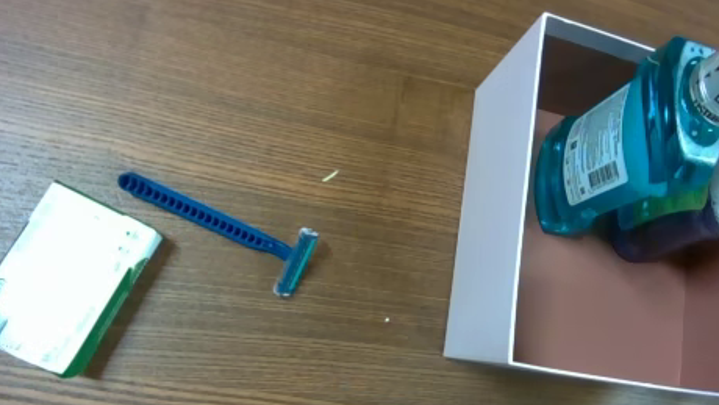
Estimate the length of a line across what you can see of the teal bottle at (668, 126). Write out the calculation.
Actual size ≈ 6.4 cm
Opposite edges: (633, 79), (708, 180)
Apparent size = sqrt((708 - 633)^2 + (180 - 79)^2) = 126 px
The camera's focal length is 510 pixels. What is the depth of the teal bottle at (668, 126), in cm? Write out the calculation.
Depth = focal length * actual size / apparent size = 510 * 6.4 / 126 = 25.9 cm
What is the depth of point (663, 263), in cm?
38.2
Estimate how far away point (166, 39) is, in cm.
30.8
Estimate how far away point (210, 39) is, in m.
0.315
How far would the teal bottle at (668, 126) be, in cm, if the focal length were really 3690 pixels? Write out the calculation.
Depth = focal length * actual size / apparent size = 3690 * 6.4 / 126 = 187.4 cm
